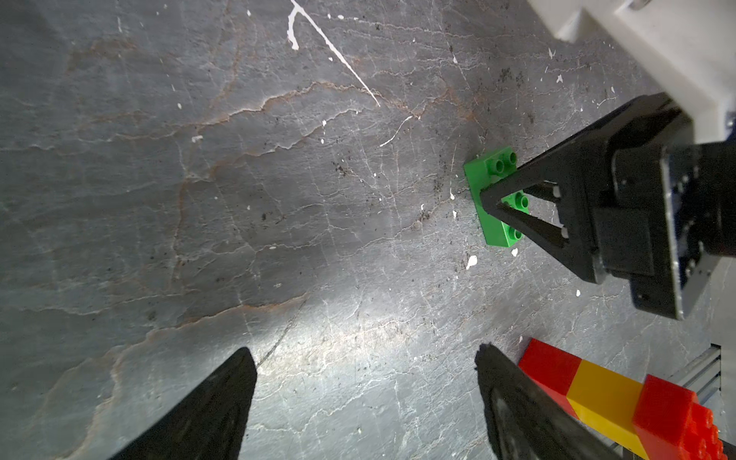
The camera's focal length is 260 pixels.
The distance from the fingertips to the green brick at (489, 168) is 146 millimetres.
The off-center distance of the yellow brick at (604, 393) from the gripper centerline is 162 millimetres to the right.
The end-effector-frame vertical offset from the gripper line to the yellow brick at (604, 393) comes out to 90 millimetres down.
Moving straight along its axis, the tool tip reaches the level of the yellow brick at (604, 393) after 44 millimetres.
